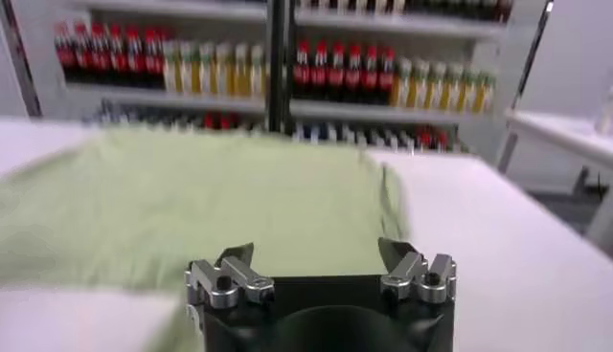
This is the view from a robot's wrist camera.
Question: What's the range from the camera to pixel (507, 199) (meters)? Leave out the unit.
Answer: 0.399

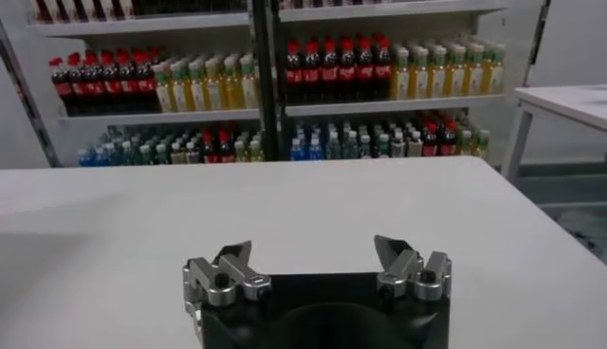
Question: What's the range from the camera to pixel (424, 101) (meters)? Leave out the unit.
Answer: 1.243

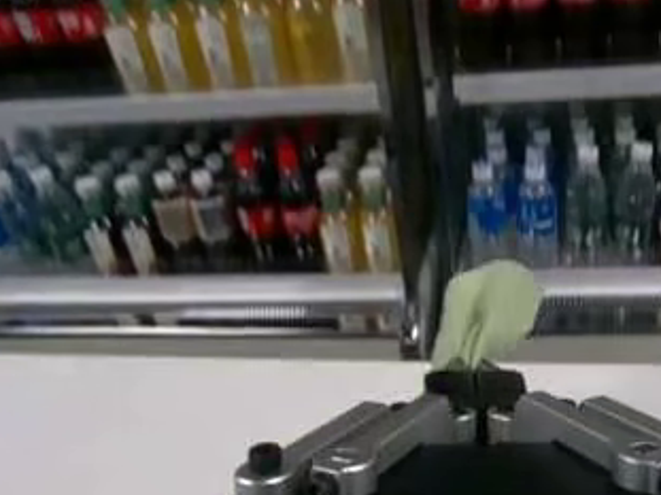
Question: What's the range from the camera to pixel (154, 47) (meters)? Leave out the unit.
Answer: 1.128

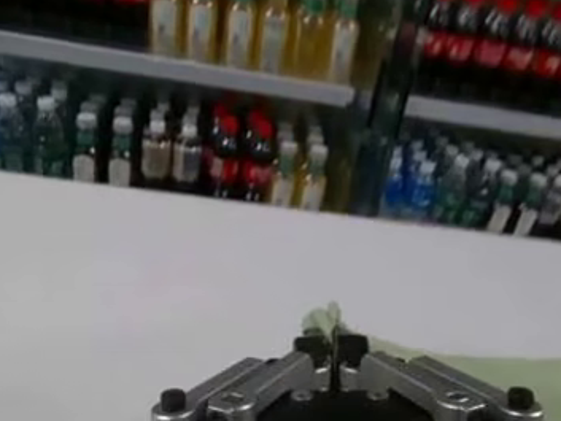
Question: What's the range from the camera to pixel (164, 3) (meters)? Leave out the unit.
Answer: 1.018

